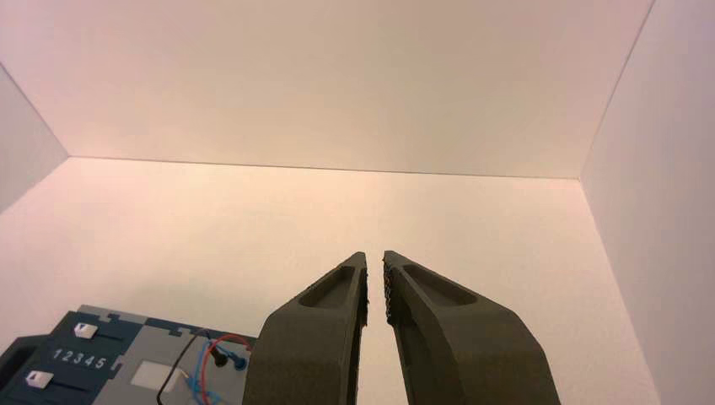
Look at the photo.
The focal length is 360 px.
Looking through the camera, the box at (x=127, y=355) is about 396 mm away.
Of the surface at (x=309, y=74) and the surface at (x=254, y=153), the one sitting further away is the surface at (x=254, y=153).
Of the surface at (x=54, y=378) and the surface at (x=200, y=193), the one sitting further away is the surface at (x=200, y=193).
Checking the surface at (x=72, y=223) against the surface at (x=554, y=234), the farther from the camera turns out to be the surface at (x=72, y=223).
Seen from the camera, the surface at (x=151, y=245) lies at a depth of 623 mm.
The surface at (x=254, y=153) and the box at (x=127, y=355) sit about 437 mm from each other.
